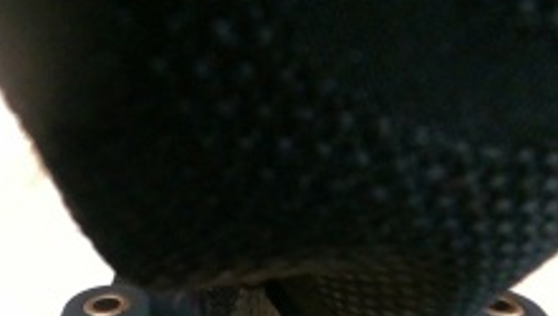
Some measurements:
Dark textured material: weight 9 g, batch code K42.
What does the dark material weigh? 9 g
From the camera, how far is pixel (x=84, y=261)? Measure in inches. No need to be exact. Leave out the unit. 13
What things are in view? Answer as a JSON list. ["dark textured material", "gripper parts with metal-rimmed holes", "bright white background"]
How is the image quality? Blurry, dark in the middle, overexposed background
How far does the camera sit from pixel (x=39, y=312)? Measure in inches. No need to be exact. Leave out the unit. 11
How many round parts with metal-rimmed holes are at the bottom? There are two, one near each bottom corner.
